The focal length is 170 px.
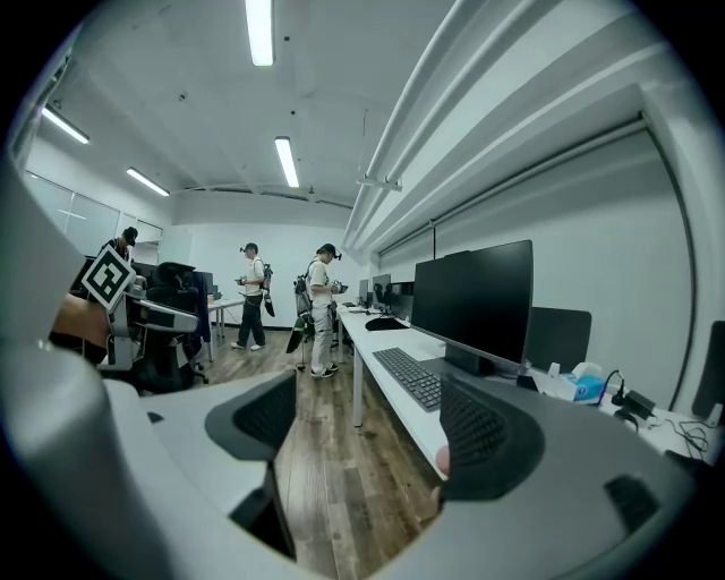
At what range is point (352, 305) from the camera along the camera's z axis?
120.60 inches

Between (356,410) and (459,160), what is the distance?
199.8 centimetres

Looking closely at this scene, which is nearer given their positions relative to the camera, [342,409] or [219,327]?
[342,409]

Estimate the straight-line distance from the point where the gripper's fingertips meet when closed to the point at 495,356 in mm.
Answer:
485

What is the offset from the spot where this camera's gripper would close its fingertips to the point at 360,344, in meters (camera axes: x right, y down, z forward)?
(-0.013, 0.254, 0.795)

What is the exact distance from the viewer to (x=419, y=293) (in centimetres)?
79.1

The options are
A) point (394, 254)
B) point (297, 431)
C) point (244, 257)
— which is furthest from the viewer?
point (244, 257)

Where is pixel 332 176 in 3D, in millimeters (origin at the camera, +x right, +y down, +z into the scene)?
(-660, -2315, 3141)

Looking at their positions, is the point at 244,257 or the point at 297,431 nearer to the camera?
the point at 297,431

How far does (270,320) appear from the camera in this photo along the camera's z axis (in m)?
3.776

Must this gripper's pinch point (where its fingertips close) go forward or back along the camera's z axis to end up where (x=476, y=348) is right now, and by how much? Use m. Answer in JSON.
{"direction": "forward", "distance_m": 0.351}

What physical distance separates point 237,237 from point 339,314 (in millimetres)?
3636

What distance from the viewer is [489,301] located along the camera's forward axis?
433 mm

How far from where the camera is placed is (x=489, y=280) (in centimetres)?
43.8

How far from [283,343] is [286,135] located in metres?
3.602

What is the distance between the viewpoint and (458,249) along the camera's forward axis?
1323mm

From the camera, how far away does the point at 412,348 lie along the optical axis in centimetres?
86.0

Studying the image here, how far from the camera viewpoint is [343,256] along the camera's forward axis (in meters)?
4.250

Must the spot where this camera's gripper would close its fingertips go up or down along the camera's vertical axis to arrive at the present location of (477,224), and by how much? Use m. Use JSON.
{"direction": "up", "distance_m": 0.531}

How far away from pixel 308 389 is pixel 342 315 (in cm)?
89.5

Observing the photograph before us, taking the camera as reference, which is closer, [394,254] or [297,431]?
[297,431]

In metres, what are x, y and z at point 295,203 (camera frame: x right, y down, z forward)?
(-1.809, -2.218, 4.031)

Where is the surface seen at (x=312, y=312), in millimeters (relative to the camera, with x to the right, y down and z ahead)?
(-571, 260, 1814)

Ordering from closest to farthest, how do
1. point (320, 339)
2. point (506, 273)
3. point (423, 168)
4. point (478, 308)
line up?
point (506, 273), point (478, 308), point (423, 168), point (320, 339)

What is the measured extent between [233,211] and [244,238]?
878 millimetres

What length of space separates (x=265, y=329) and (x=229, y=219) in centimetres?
299.7

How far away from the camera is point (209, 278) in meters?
2.312
